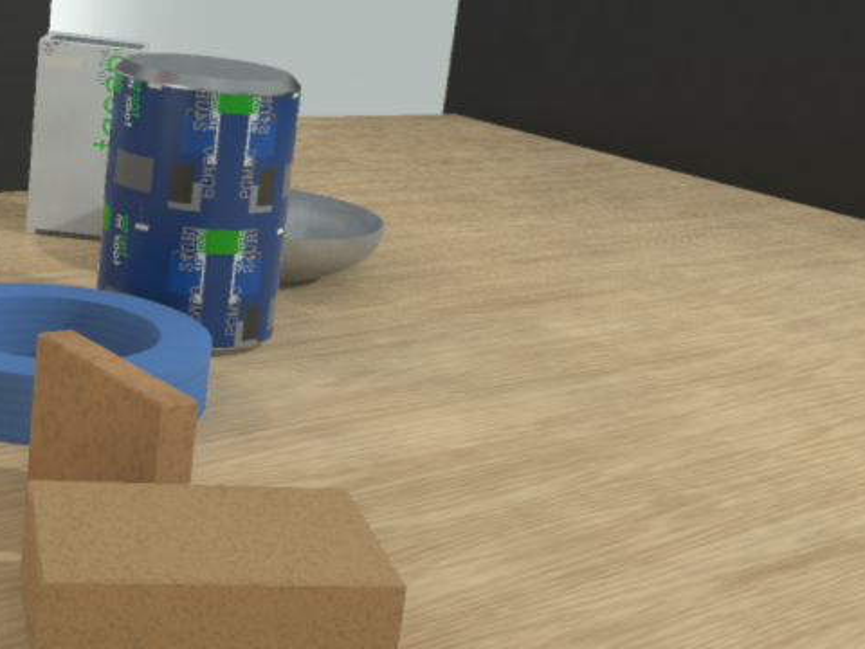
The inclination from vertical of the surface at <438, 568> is 90 deg.
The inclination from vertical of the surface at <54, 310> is 0 deg.
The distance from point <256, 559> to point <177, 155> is 25.1 cm.
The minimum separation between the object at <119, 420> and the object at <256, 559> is 0.6 cm.
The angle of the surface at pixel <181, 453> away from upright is 0 deg.
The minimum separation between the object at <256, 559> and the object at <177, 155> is 19.5 cm.
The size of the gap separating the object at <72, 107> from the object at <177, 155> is 10.8 cm.
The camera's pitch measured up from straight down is 75 deg.
